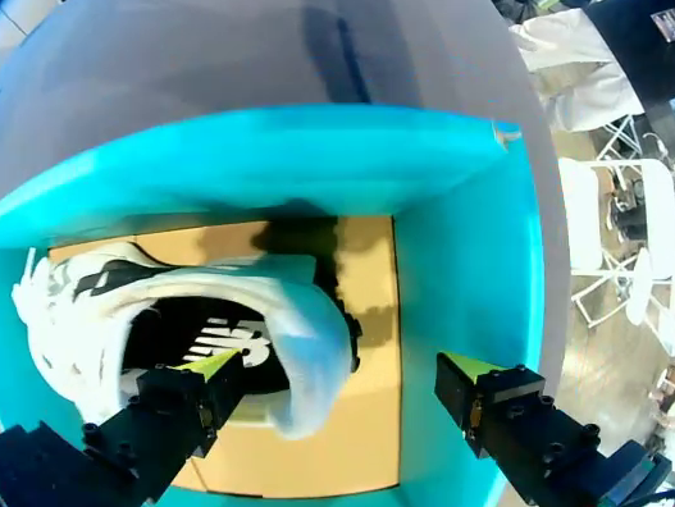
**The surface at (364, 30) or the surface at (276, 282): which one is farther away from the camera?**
surface at (364, 30)

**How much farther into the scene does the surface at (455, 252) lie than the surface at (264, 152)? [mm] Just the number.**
45

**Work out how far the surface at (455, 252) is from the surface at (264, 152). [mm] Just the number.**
94

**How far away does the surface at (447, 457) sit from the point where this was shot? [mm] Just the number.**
120

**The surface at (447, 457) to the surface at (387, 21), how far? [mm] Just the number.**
389

